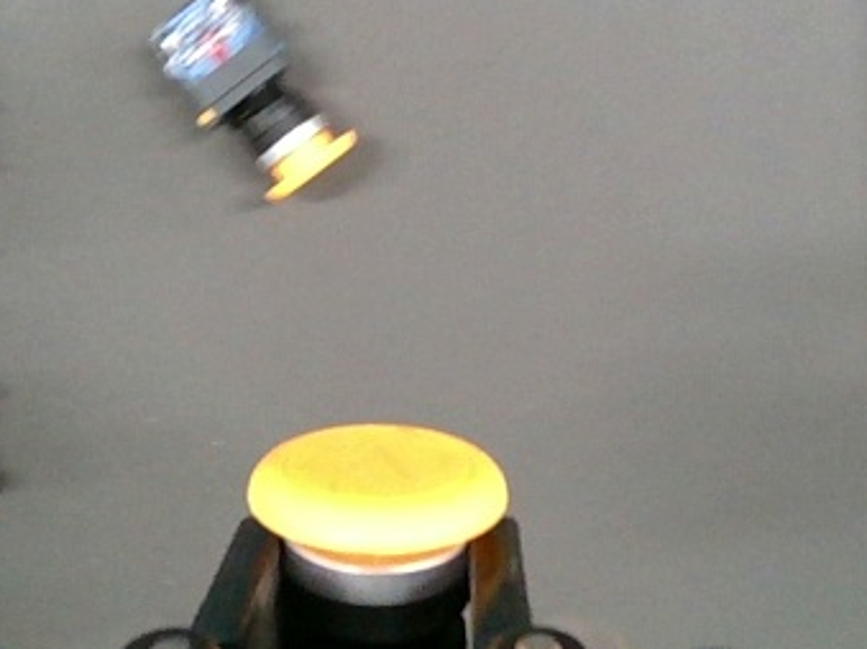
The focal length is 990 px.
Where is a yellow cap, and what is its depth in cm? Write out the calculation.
Pixel: (377, 486)
Opposite edges: (246, 496), (507, 496)
Apparent size = 507 - 246 = 261 px
True size ≈ 3.9 cm
Depth = focal length · true size / apparent size = 990 · 3.9 / 261 = 14.8 cm
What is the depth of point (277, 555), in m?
0.153
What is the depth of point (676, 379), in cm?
42.3
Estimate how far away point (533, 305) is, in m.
0.412
